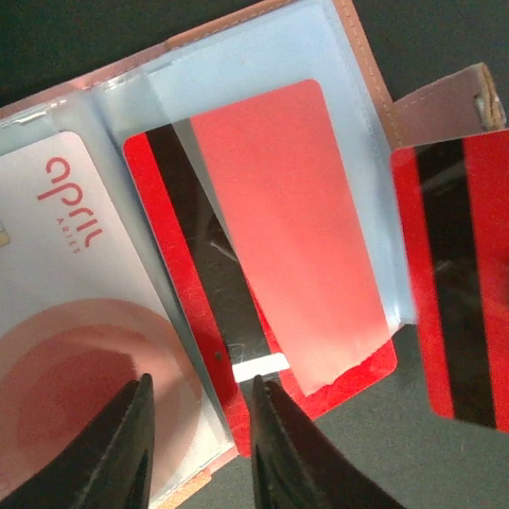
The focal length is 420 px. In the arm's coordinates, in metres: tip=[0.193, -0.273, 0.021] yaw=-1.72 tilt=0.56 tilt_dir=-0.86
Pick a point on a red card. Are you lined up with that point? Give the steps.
Red card: pixel (475, 298)
Where the gripper would land: (190, 389)
Error right in the picture ≈ 0.069 m
Error up in the picture ≈ 0.023 m
Picture right, in the arm's axes = (cos(yaw), sin(yaw)) = (cos(-1.72), sin(-1.72)) = (-0.149, -0.989)
Picture up, in the arm's axes = (-sin(yaw), cos(yaw)) = (0.989, -0.149)
Move = error right × picture right + error up × picture up = 0.069 × (-0.149, -0.989) + 0.023 × (0.989, -0.149) = (0.012, -0.072) m
New position = tip + move = (0.193, -0.273) + (0.012, -0.072) = (0.205, -0.345) m
Distance to move = √(0.012² + (-0.072)²) = 0.073 m
Lined up (within 0.02 m)? 0.073 ≥ 0.02, so no
